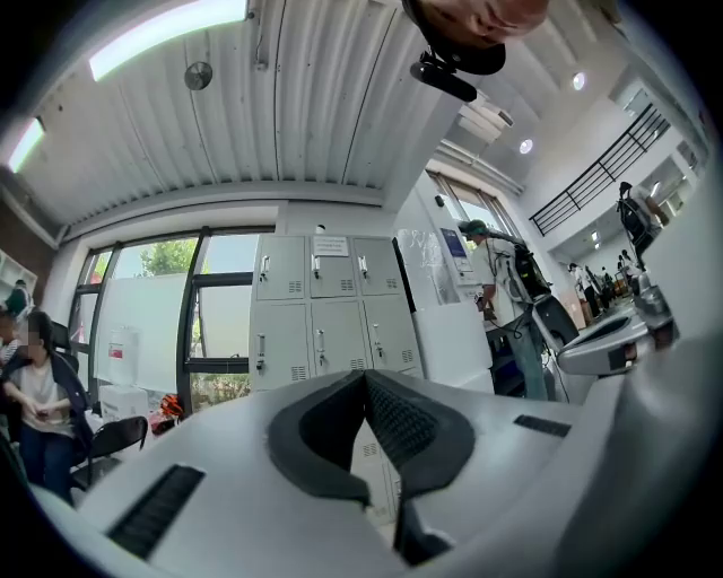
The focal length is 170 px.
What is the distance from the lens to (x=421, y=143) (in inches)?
45.78

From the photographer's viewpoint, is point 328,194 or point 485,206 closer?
point 328,194

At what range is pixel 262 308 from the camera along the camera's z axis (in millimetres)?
775

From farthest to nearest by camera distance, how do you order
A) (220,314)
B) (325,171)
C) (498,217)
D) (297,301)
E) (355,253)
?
(498,217) → (325,171) → (220,314) → (355,253) → (297,301)

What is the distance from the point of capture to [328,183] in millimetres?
1711

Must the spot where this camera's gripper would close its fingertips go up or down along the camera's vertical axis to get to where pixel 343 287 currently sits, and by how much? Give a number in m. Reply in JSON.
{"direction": "up", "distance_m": 0.060}

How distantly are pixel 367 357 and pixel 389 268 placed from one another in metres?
0.565

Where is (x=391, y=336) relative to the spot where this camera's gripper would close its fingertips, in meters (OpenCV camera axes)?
(0.154, 0.215, 0.803)

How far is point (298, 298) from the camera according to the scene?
2.778 ft

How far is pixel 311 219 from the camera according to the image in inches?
62.50

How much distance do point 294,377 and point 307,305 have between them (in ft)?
1.171

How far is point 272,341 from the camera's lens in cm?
73.5

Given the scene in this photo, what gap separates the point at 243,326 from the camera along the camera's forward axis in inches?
52.43

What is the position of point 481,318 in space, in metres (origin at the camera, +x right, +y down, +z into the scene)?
(0.921, 0.235, 1.145)

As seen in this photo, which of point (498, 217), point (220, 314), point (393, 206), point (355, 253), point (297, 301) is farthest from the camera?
point (498, 217)

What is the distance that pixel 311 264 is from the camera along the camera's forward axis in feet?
3.075

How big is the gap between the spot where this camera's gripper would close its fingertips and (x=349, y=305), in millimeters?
807

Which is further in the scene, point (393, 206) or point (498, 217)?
point (498, 217)

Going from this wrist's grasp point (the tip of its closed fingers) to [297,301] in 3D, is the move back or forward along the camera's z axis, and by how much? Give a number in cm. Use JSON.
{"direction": "forward", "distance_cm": 72.8}

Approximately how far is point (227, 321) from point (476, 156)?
5876 millimetres

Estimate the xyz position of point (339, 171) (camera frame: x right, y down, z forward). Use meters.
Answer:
(-0.240, -1.261, 1.606)

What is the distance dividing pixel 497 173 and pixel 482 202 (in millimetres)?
1173

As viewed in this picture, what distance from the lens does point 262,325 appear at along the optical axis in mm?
747

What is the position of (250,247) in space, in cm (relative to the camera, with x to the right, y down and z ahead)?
(-119.6, -43.7, 161.1)

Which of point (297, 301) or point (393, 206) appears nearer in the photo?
point (297, 301)

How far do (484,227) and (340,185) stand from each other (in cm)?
152.4

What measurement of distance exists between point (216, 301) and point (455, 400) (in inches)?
74.67
